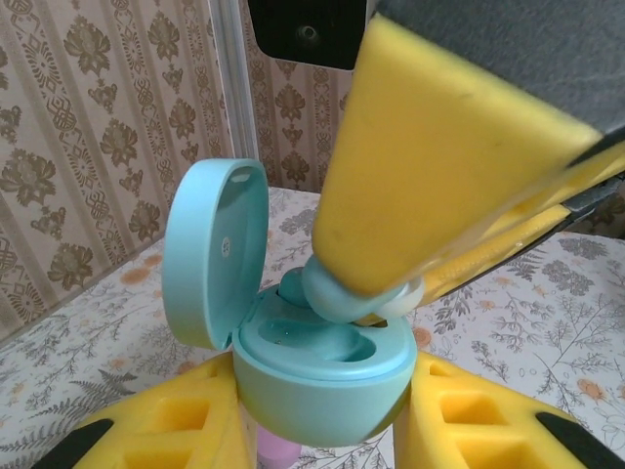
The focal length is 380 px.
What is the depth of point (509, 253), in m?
0.099
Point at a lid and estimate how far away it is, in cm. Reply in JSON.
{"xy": [222, 298], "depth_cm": 8.2}
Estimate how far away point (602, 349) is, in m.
0.396
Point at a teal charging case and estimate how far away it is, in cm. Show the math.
Location: (324, 383)
Endpoints: (173, 202), (383, 428)
Span in the image = √((383 - 173)² + (428 - 202)²) = 309 px
Real span ≈ 5.7 cm
Distance = focal length · real span / span in the image = 380 · 5.7 / 309 = 7.0 cm
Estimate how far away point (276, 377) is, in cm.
6.6
